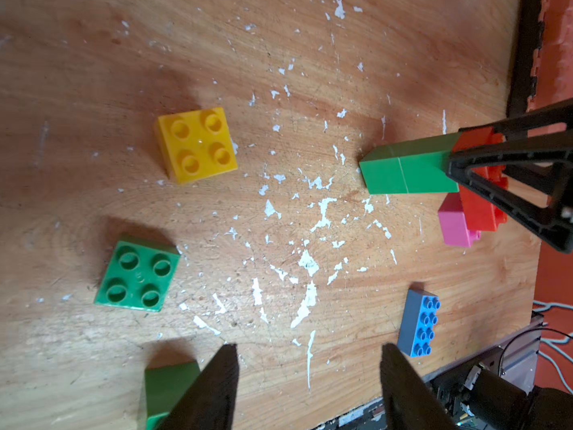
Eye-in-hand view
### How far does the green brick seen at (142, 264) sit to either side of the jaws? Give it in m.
Left: 0.088 metres.

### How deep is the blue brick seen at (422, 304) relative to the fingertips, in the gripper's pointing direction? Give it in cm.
Around 15.1 centimetres.

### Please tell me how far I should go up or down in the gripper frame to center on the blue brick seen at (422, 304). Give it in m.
Down: 0.133 metres.

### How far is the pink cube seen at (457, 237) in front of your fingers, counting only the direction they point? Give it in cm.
Around 12.1 centimetres.

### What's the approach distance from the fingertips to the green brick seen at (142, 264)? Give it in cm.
Around 5.4 centimetres.

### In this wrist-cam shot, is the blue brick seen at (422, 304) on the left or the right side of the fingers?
Right.

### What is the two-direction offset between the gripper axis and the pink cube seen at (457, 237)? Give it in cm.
Right: 12.0 centimetres and down: 3.3 centimetres.

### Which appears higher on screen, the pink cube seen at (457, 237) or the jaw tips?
The pink cube seen at (457, 237).

